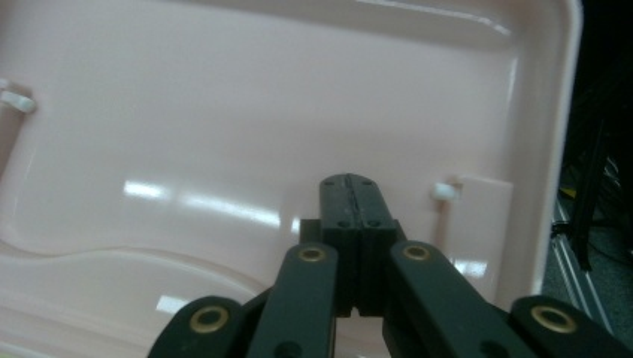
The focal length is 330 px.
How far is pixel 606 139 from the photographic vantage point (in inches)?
36.41

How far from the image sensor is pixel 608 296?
88.3 centimetres

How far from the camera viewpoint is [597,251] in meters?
0.967

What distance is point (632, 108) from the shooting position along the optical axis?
2.915ft

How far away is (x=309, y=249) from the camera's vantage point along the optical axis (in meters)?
0.074

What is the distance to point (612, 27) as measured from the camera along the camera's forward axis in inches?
33.77

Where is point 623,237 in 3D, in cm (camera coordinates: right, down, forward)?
(93.7, 17.6, 97.9)

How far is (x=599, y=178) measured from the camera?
3.095 feet

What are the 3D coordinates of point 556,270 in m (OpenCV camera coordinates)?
(0.691, 0.260, 0.922)

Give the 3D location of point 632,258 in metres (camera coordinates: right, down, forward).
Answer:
(0.936, 0.232, 0.952)

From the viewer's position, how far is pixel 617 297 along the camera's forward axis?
88.3 centimetres

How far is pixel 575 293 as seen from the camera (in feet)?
2.898
